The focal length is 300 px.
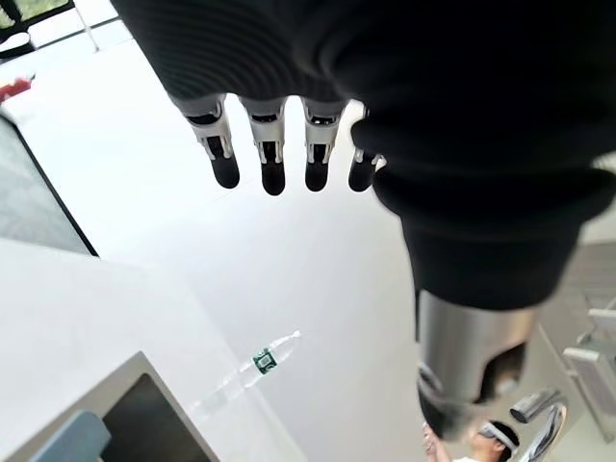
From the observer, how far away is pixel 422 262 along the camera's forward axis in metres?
0.065

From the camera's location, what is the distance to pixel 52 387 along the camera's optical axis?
22.3cm

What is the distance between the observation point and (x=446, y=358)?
7.1 cm

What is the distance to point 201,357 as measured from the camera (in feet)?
2.064

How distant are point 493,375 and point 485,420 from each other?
0.078 ft

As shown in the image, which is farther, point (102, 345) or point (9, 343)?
point (102, 345)

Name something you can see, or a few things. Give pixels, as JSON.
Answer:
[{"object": "person", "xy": [480, 440]}]

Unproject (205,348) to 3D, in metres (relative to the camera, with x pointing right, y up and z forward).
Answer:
(-0.249, -0.232, 0.675)

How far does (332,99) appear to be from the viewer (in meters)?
0.094

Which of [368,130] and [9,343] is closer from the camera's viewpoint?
[368,130]

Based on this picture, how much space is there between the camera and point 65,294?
31.6 centimetres

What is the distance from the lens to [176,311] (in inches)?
26.07

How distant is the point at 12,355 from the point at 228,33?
0.271m

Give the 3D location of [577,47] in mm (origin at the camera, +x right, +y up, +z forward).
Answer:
(32, 24, 36)

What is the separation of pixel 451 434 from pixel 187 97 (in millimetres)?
135

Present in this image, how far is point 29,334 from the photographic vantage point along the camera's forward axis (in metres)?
0.234

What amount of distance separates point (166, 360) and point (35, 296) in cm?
23.9

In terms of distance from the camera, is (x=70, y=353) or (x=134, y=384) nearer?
(x=70, y=353)
